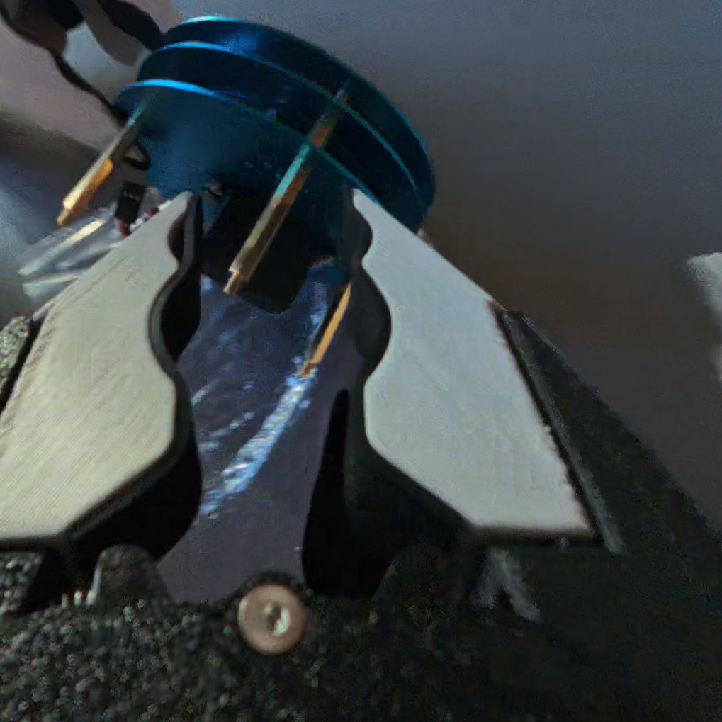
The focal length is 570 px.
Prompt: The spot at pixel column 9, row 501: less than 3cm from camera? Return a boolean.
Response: false

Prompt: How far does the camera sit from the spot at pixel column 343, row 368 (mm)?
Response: 249

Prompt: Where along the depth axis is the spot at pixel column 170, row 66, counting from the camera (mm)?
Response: 168

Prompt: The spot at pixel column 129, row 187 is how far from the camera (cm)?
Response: 18.2

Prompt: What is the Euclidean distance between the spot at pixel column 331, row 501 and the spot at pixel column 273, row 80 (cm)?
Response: 15.8

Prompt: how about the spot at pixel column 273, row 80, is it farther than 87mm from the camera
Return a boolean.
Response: true

